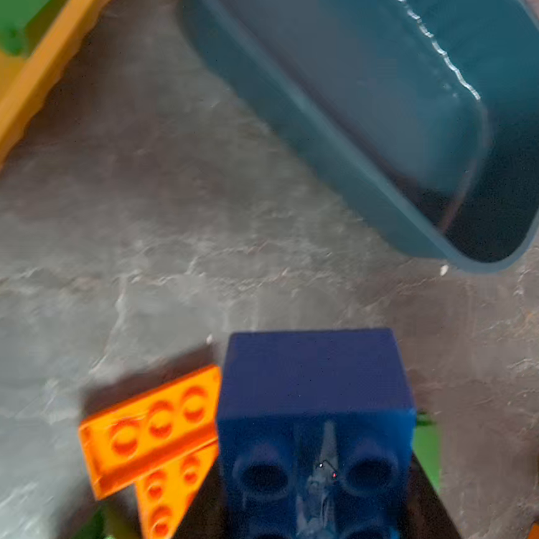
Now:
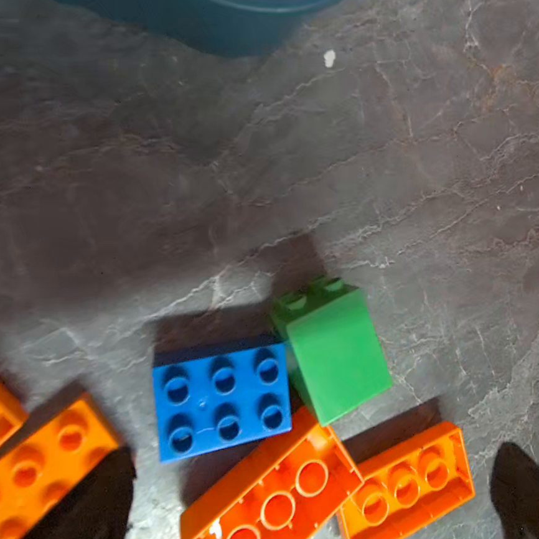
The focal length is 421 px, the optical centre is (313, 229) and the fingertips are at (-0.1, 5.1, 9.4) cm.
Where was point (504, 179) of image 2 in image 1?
[516, 385]
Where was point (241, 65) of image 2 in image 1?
[399, 256]
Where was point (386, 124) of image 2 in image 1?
[461, 321]
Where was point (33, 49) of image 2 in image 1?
[306, 206]
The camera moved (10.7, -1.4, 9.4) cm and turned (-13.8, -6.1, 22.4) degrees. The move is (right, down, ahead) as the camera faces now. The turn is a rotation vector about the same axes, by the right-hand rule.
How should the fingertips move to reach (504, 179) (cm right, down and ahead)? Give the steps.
Same point in image 1: (516, 385)
Lens distortion: small
Without the rotation = (516, 385) rotated by (13.8, 6.1, -22.4) degrees = (592, 188)
Shift in x = 592 - 504 = 88 px
Pixels from centre = 592 - 313 = 279 px
Depth = (focal length · move right - pixels from centre · move ahead) / shift = (421 · 10.7 - 279 · 9.4) / 88 = (4504.7 - 2622.6) / 88 = 1882.1 / 88 = 21.4 cm
Right of the camera = (x - centre x) · depth / focal length = (504 - 313) · 21.4 / 421 = 9.7 cm
Down from the camera = (y - centre y) · depth / focal length = (179 - 229) · 21.4 / 421 = -2.5 cm
From the fingertips = (right, down, depth) - fingertips = (9.7, -2.5, 21.4) - (-0.1, 5.1, 9.4) = (9.8, -7.6, 12.0) cm
Between the fingers? no
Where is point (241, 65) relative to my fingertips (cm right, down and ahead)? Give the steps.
Same point in image 1: (399, 256)
Lens distortion: small
Without the rotation = (399, 256) rotated by (13.8, 6.1, -22.4) degrees = (432, 110)
Shift in x = 432 - 241 = 191 px
Pixels from centre = 432 - 313 = 119 px
Depth = (focal length · move right - pixels from centre · move ahead) / shift = (421 · 10.7 - 119 · 9.4) / 191 = (4504.7 - 1118.6) / 191 = 3386.1 / 191 = 17.7 cm
Right of the camera ≈ -3.0 cm
Down from the camera ≈ -6.5 cm
From the fingertips = (right, down, depth) - fingertips = (-3.0, -6.5, 17.7) - (-0.1, 5.1, 9.4) = (-2.9, -11.6, 8.3) cm
Between the fingers? no
